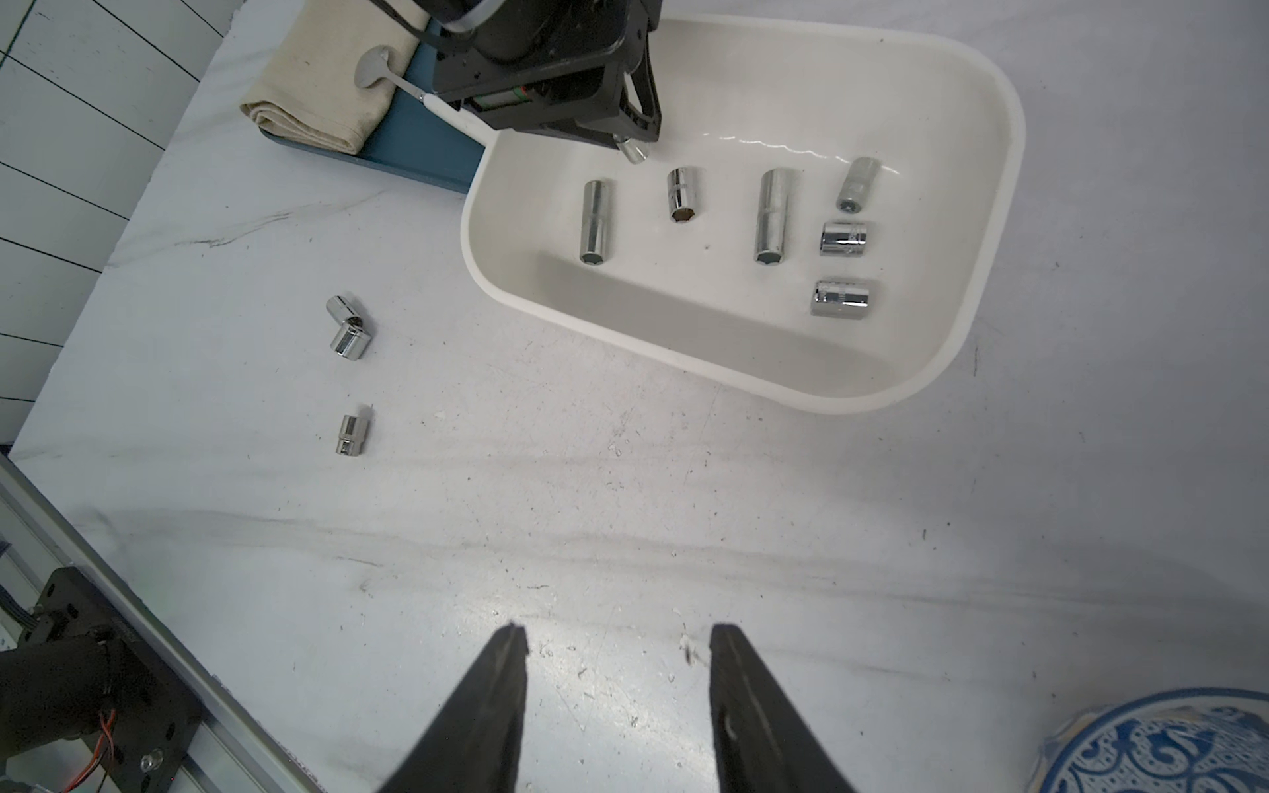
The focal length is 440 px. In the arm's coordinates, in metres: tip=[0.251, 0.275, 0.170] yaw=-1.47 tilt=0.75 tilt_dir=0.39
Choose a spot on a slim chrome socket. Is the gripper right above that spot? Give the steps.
Slim chrome socket: at (777, 180)
Going straight down, the gripper lands at: (697, 570)
Offset right in the image ≈ 0.056 m
Offset up in the image ≈ 0.204 m
Image right, in the arm's axes = (cos(yaw), sin(yaw)) = (cos(-1.47), sin(-1.47)) = (0.101, -0.995)
Image up, in the arm's axes = (-sin(yaw), cos(yaw)) = (0.995, 0.101)
Move = offset right × image right + offset up × image up = 0.056 × (0.101, -0.995) + 0.204 × (0.995, 0.101) = (0.209, -0.035) m
Target = tip + move = (0.251, 0.275) + (0.209, -0.035) = (0.460, 0.240) m
Distance to move = √(0.209² + (-0.035)²) = 0.212 m
Lined up (within 0.02 m)? 0.212 ≥ 0.02, so no
